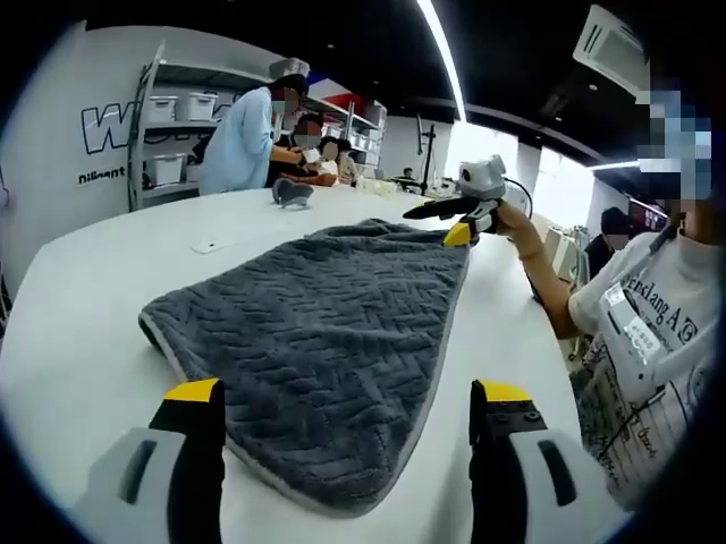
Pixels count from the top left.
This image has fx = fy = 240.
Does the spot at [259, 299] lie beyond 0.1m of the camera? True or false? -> true
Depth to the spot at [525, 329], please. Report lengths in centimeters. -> approx. 27.7cm
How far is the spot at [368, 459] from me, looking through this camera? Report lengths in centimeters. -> approx. 11.0cm
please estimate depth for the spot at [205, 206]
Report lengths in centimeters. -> approx. 65.7cm
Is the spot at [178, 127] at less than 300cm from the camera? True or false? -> true
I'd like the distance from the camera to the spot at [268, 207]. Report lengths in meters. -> approx. 0.697m
